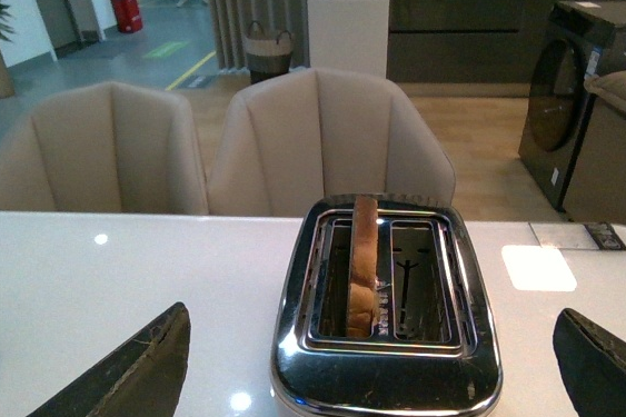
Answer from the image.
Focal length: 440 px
| the toaster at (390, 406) forward separation from the gripper tips along the gripper's axis (centimetres) | 9.1 |
| tool tip to the bread at (363, 305) along axis (centimetres) | 16.9 |
| alignment offset from the gripper's centerline to the toaster (centimetres; count right and down as positive) | (+2.4, +14.9) |
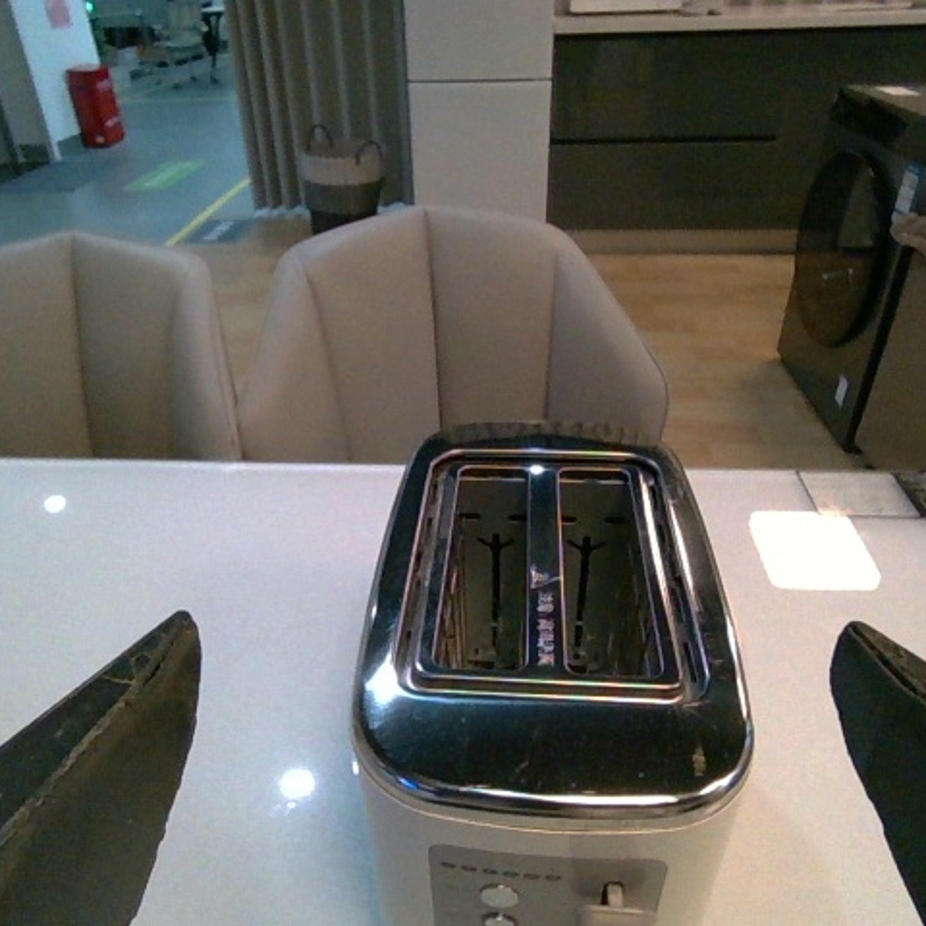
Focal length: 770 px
| the toaster forward separation from the gripper tips along the gripper's axis (centimetres) | 12.1 |
| alignment offset from the gripper's centerline to the toaster (centimetres; count right and down as positive) | (+2.8, +14.6) |
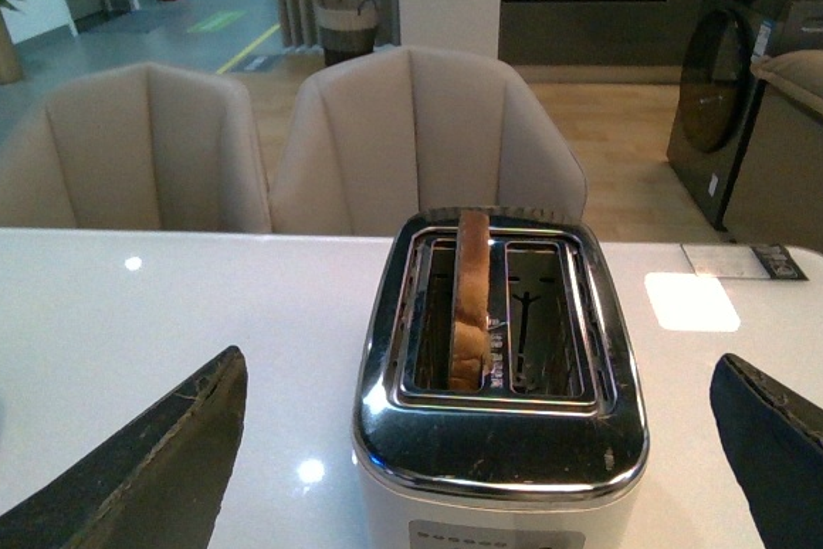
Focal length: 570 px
| the bread at (470, 351) forward separation from the gripper tips along the gripper's axis (centimetres) | 16.9 |
| alignment offset from the gripper's centerline to the toaster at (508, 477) (centimetres; use signs: + is right and down) | (+2.7, +14.9) |
